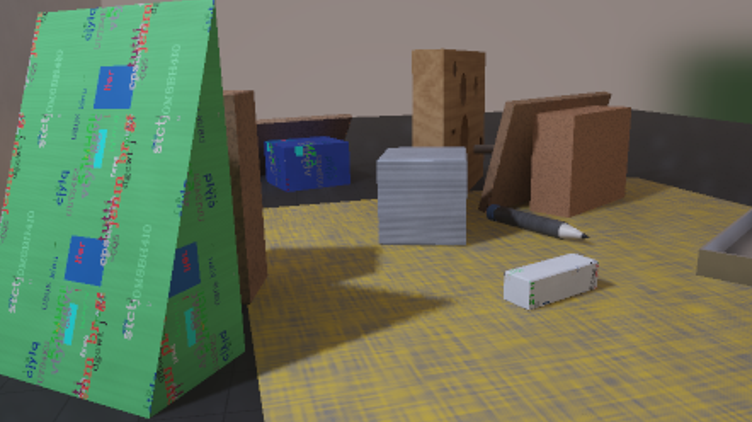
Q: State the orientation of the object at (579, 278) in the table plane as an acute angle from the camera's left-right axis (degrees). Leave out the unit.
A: 32
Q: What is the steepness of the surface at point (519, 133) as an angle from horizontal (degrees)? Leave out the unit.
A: 75
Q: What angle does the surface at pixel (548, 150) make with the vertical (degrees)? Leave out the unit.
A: 0
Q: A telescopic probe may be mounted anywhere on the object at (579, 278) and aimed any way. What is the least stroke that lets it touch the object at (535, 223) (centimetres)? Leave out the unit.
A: 7
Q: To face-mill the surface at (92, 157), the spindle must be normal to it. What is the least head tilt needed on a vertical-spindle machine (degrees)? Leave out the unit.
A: 69
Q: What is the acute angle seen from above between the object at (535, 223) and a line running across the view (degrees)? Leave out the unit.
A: 57
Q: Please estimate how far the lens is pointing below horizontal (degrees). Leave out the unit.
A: 14
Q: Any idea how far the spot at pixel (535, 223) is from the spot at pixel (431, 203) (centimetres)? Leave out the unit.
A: 8
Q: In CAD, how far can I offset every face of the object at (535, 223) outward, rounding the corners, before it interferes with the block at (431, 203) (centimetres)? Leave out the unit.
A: 2
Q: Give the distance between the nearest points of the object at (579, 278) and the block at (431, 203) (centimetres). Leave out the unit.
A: 9
